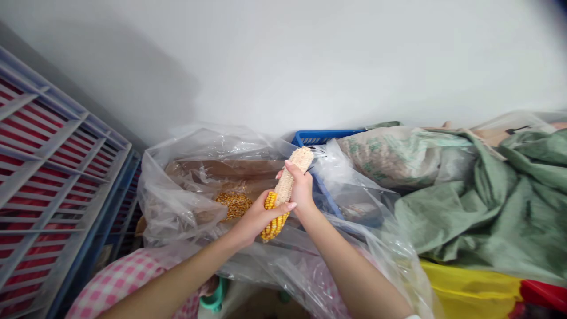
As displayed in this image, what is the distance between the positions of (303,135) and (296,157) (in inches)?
13.74

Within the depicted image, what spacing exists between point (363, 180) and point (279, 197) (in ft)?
0.91

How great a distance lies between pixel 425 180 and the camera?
0.41 m

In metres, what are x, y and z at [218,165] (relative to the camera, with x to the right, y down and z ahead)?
(-0.273, 0.032, 0.567)

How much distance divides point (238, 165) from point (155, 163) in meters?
0.32

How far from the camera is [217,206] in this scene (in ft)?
0.91

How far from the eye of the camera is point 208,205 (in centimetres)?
26.1

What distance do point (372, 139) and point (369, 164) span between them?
0.378ft

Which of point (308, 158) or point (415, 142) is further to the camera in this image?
point (415, 142)

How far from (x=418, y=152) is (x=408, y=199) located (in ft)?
0.55

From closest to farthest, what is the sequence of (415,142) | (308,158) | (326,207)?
(308,158)
(326,207)
(415,142)

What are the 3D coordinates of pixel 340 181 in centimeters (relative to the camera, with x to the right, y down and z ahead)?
(16.4, 8.5, 41.4)

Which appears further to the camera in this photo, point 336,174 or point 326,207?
point 336,174

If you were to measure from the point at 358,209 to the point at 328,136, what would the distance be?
0.39m

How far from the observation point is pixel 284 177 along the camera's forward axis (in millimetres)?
260

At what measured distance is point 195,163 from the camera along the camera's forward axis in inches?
17.61

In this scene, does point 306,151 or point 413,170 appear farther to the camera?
point 413,170

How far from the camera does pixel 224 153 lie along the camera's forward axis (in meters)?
0.43

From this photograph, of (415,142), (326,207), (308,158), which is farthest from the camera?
(415,142)

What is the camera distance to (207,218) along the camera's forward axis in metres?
0.27

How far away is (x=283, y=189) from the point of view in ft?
0.83

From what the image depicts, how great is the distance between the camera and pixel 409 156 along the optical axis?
39.3 centimetres

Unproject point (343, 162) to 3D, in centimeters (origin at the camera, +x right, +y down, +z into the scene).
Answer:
(19.6, 1.3, 47.3)
